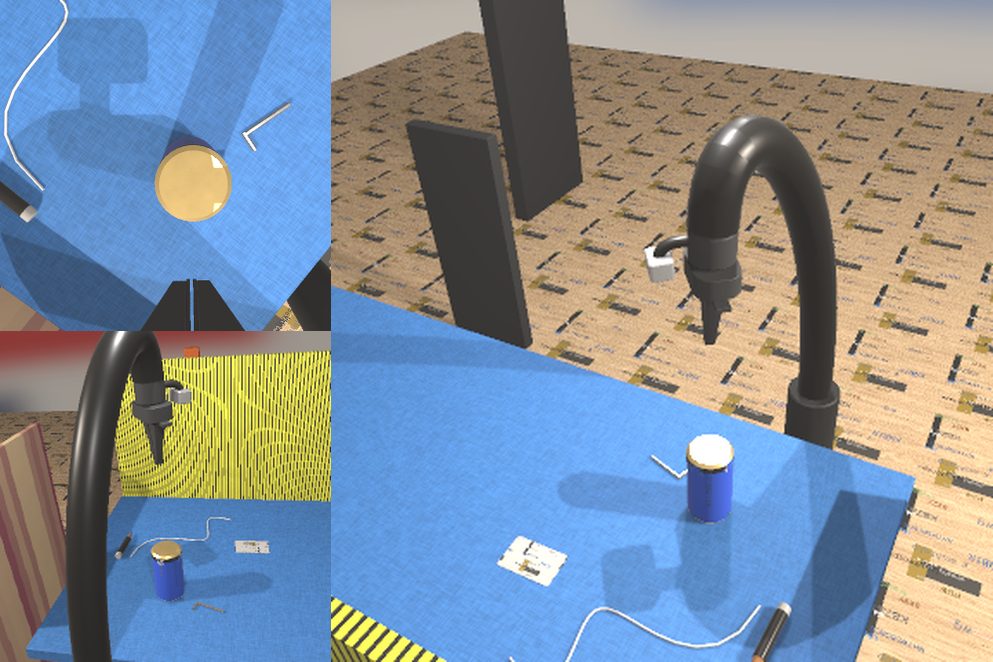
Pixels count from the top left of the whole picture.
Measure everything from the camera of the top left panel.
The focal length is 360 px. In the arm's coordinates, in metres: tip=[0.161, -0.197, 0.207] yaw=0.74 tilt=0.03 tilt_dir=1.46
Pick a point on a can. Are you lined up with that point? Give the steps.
Can: pixel (192, 180)
Where the gripper would land: (185, 180)
Error right in the picture ≈ 0.006 m
Error up in the picture ≈ 0.000 m
Picture right, in the arm's axes = (cos(yaw), sin(yaw)) = (cos(0.74), sin(0.74)) = (0.738, 0.674)
Picture up, in the arm's axes = (-sin(yaw), cos(yaw)) = (-0.674, 0.738)
Move = error right · picture right + error up · picture up = 0.006 · (0.738, 0.674) + 0.000 · (-0.674, 0.738) = (0.004, 0.004) m
New position = tip + move = (0.161, -0.197) + (0.004, 0.004) = (0.165, -0.193) m
Distance to move = √(0.004² + 0.004²) = 0.006 m
Lined up (within 0.02 m)? 0.006 < 0.02, so yes
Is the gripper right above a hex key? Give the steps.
Hex key: pixel (262, 123)
Where the gripper would land: (185, 180)
Error right in the picture ≈ 0.091 m
Error up in the picture ≈ 0.042 m
Picture right, in the arm's axes = (cos(yaw), sin(yaw)) = (cos(0.74), sin(0.74)) = (0.738, 0.674)
Picture up, in the arm's axes = (-sin(yaw), cos(yaw)) = (-0.674, 0.738)
Move = error right · picture right + error up · picture up = 0.091 · (0.738, 0.674) + 0.042 · (-0.674, 0.738) = (0.039, 0.092) m
New position = tip + move = (0.161, -0.197) + (0.039, 0.092) = (0.200, -0.105) m
Distance to move = √(0.039² + 0.092²) = 0.100 m
Lined up (within 0.02 m)? 0.100 ≥ 0.02, so no
